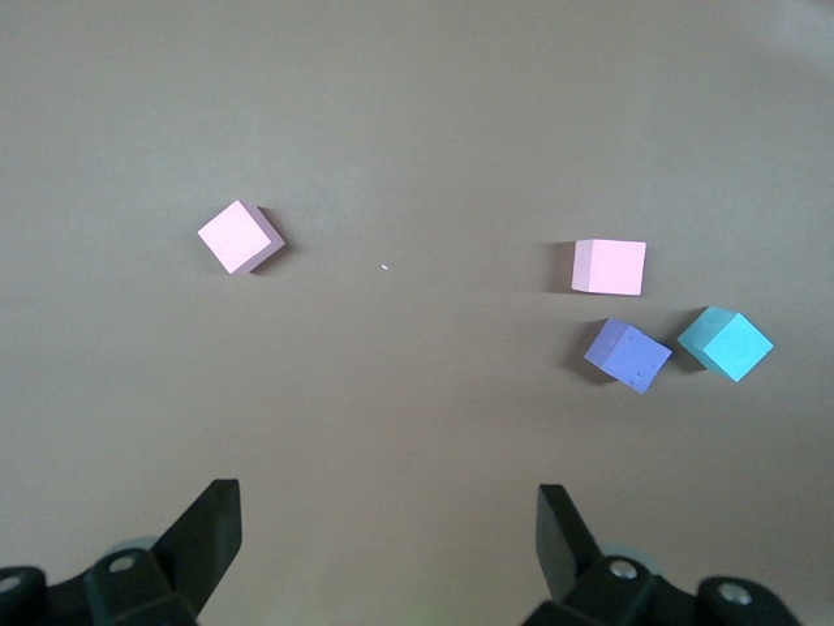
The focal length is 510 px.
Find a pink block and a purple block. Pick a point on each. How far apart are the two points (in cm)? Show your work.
Pink block: pixel (239, 235), depth ≈ 57.1 cm
Purple block: pixel (620, 351), depth ≈ 57.7 cm
Offset across the image ≈ 45.4 cm
Depth offset = 57.7 - 57.1 = 0.6 cm
Total distance = √(offset across the image² + depth offset²) = √(45.4² + 0.6²) = 45.4 cm
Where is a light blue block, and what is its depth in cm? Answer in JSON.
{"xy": [722, 338], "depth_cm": 57.7}
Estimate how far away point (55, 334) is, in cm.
64.5
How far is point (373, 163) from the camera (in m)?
0.614
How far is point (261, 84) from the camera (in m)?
0.603
